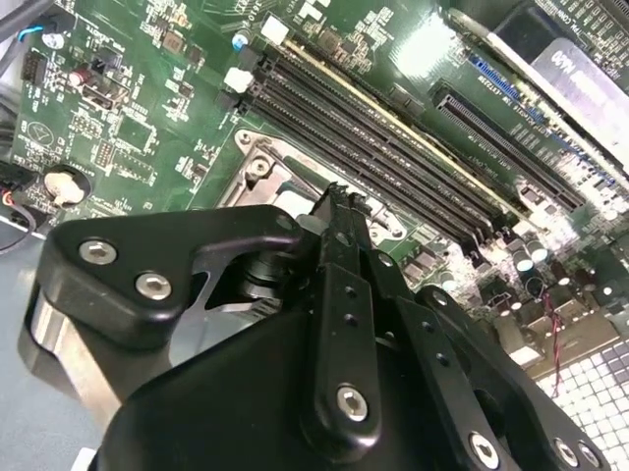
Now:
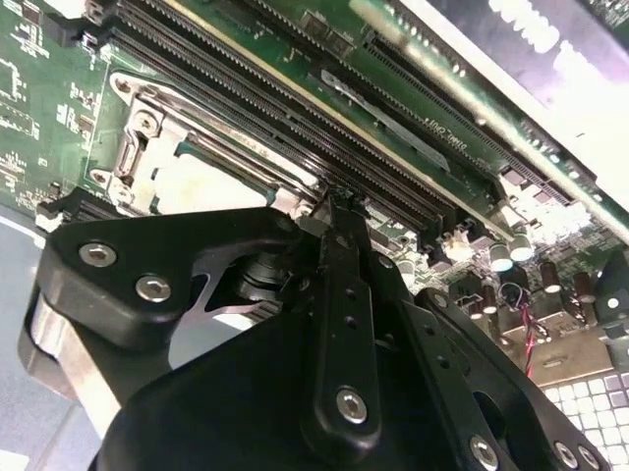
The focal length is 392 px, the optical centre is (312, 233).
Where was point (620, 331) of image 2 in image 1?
[619, 307]
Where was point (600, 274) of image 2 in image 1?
[594, 269]
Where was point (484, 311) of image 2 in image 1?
[511, 307]
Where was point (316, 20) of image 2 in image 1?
[400, 92]
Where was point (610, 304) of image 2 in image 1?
[606, 292]
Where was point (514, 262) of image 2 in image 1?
[533, 262]
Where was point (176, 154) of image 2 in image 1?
[278, 192]
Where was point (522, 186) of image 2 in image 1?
[536, 203]
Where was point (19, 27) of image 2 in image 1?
[171, 100]
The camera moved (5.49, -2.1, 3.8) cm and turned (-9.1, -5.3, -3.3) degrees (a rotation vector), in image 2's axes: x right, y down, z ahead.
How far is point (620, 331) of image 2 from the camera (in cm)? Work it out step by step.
In image 1: (619, 307)
Lens distortion: small
With the camera's turn undone = (619, 307) rotated by (9.1, 5.3, 3.3) degrees = (671, 267)
Parallax in y = 267 - 331 = -64 px
Pixels from centre = 267 - 233 = 34 px
Depth = (focal length × move down - pixels from centre × move ahead) / parallax = (392 × (-2.1) - 34 × 3.8) / (-64) = (-823.2 - 129.2) / (-64) = -952.4 / (-64) = 14.9 cm
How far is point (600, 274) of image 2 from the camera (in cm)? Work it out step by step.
In image 1: (594, 269)
Lens distortion: small
With the camera's turn undone = (594, 269) rotated by (9.1, 5.3, 3.3) degrees = (650, 225)
Parallax in x = 650 - 600 = 50 px
Pixels from centre = 650 - 312 = 338 px
Depth = (focal length × move right - pixels from centre × move ahead) / parallax = (392 × 5.49 - 338 × 3.8) / 50 = (2152.08 - 1284.4) / 50 = 867.68 / 50 = 17.4 cm
